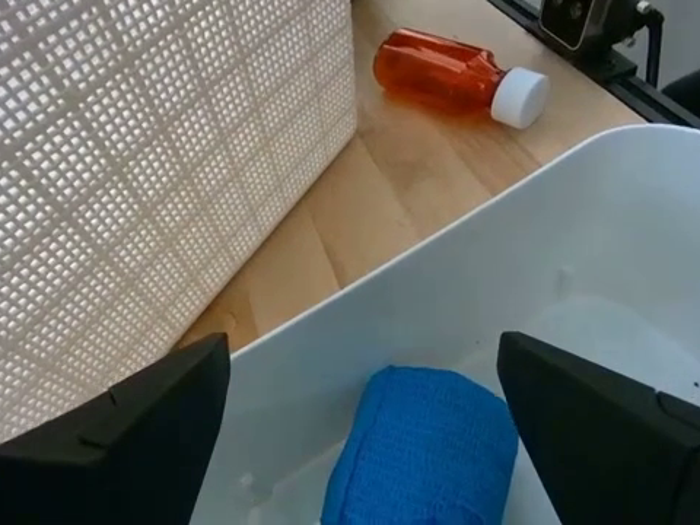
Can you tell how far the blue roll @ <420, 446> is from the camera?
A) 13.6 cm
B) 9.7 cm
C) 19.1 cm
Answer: A
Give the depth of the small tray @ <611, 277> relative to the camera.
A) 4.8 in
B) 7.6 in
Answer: B
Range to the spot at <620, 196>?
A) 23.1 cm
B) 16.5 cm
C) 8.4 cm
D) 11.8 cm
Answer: B
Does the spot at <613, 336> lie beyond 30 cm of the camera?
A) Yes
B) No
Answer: B
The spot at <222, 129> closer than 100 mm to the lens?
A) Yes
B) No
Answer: B
